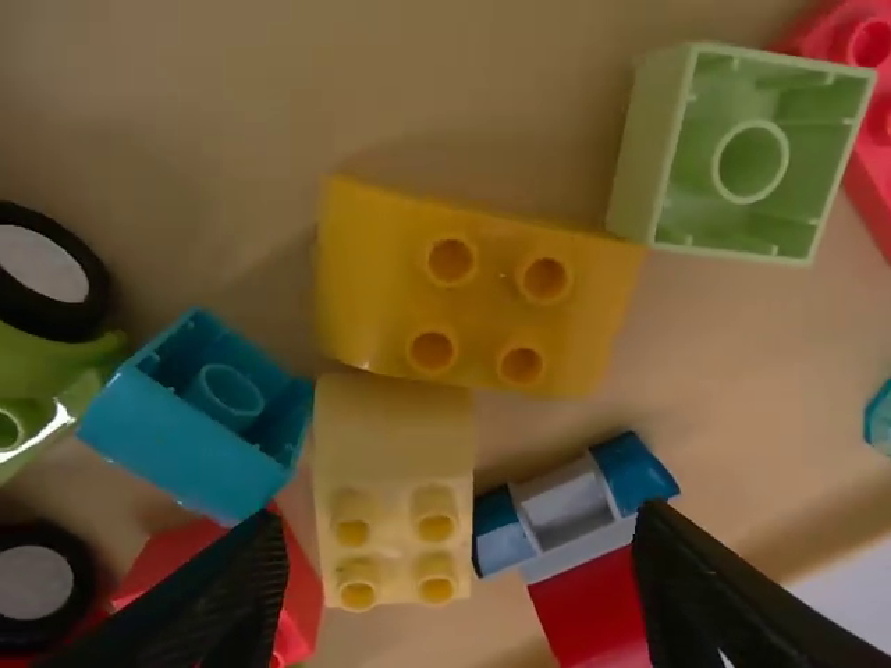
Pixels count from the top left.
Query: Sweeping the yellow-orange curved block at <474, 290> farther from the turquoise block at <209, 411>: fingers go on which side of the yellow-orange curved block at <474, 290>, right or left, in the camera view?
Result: left
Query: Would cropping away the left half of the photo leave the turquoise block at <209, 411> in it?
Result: no
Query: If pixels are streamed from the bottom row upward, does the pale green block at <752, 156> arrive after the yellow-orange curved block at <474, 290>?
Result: yes
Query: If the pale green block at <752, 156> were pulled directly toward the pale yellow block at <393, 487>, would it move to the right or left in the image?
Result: left
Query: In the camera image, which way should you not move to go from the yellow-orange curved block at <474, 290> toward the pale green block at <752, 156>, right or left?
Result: left
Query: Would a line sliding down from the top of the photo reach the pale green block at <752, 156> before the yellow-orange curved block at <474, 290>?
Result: yes
